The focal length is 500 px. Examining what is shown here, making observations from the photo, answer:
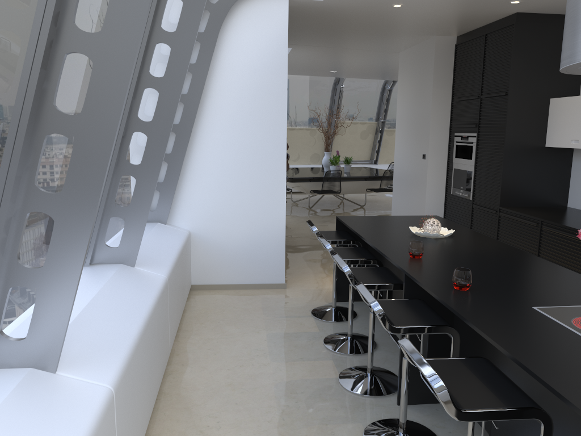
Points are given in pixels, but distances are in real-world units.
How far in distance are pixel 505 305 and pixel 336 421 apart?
1.20 metres

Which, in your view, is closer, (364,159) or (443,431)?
(443,431)

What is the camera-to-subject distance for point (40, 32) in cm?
170

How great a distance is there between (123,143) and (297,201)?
27.7ft

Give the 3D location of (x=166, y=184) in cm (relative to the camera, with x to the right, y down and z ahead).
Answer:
(-122, -33, 495)

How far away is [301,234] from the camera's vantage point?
26.6ft

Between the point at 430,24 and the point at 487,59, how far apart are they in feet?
2.55

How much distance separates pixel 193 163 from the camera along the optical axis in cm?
503

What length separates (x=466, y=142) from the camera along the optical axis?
6319 mm

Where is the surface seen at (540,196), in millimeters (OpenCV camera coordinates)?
(2794, -244, 5611)

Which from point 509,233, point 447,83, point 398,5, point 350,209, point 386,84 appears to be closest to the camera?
point 398,5

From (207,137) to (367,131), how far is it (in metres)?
9.68

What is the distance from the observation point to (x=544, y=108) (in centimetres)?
544

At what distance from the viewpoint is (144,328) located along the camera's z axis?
2.67m

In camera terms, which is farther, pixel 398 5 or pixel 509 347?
pixel 398 5

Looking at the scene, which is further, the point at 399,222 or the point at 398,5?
the point at 398,5

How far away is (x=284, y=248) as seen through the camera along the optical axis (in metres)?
5.27

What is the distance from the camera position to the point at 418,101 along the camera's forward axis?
23.6ft

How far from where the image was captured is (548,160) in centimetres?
555

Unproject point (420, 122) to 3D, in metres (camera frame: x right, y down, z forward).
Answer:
(1.84, -1.35, 7.12)

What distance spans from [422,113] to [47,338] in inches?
241

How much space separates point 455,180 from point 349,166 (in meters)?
4.66

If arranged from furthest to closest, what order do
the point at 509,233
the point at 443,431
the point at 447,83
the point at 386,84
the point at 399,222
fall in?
the point at 386,84 → the point at 447,83 → the point at 509,233 → the point at 399,222 → the point at 443,431
